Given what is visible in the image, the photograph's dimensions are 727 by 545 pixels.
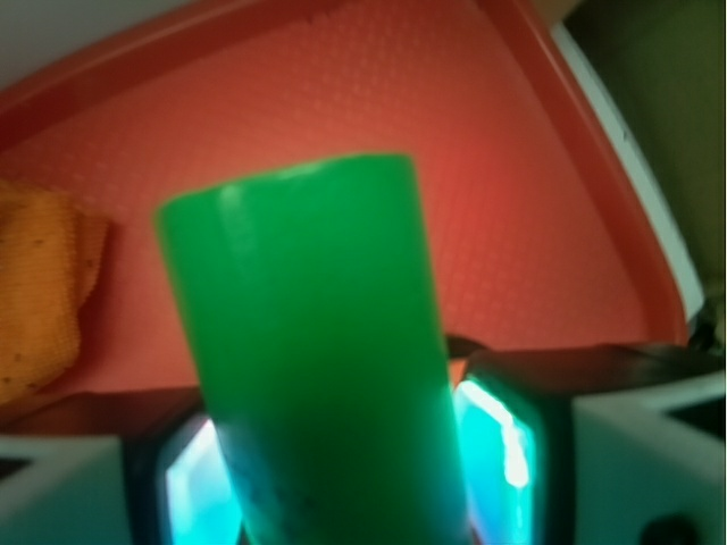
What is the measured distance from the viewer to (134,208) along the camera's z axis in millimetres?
168

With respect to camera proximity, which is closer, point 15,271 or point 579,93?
point 15,271

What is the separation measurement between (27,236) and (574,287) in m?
0.26

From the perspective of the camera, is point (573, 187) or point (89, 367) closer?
point (89, 367)

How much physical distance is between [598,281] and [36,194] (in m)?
0.28

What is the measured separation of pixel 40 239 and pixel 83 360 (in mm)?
58

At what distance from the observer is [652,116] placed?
21.1 cm

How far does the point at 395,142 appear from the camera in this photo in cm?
19.5

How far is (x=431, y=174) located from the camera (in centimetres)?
19.7

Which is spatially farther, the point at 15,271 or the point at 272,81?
the point at 272,81

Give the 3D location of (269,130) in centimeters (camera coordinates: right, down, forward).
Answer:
(-3.7, -7.3, 18.3)

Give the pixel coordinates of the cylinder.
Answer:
(319, 353)

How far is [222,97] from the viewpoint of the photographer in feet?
0.59

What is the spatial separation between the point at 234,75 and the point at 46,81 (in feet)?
0.30

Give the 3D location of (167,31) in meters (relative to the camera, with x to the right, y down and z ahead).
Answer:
(-0.087, -0.121, 0.174)

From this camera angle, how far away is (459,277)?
196 mm

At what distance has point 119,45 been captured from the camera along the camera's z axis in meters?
0.17

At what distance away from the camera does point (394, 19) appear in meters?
0.20
